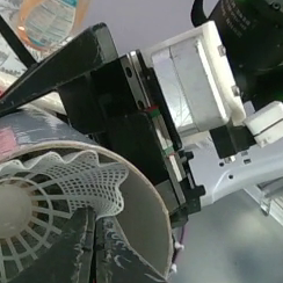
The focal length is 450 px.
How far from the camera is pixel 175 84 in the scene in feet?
0.67

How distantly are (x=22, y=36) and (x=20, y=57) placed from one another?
0.127 ft

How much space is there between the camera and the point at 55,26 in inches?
26.89

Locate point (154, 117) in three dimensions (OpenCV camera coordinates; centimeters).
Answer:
(0.7, -1.3, 25.7)

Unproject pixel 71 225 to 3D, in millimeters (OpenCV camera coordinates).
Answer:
(-19, 23, 121)

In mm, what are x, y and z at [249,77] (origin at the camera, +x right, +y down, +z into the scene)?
(71, -42, 309)

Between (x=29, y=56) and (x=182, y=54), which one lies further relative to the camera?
(x=29, y=56)

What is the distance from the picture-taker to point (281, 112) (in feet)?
0.69

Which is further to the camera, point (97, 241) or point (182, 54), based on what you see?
point (182, 54)

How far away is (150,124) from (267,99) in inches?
5.01

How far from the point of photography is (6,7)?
72.0cm

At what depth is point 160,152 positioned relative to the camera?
0.843 ft

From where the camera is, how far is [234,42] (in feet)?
0.93

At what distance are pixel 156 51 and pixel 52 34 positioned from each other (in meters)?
0.52

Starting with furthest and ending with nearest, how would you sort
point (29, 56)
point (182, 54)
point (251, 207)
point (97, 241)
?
point (251, 207)
point (29, 56)
point (182, 54)
point (97, 241)

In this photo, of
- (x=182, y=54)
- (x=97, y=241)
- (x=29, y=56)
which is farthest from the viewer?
(x=29, y=56)

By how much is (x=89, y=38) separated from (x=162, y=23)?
57.5 cm

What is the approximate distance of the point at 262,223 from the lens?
2.884ft

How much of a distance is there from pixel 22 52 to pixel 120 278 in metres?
0.65

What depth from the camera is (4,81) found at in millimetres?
602

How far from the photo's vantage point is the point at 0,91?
1.988 ft

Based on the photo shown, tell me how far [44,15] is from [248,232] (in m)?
0.52
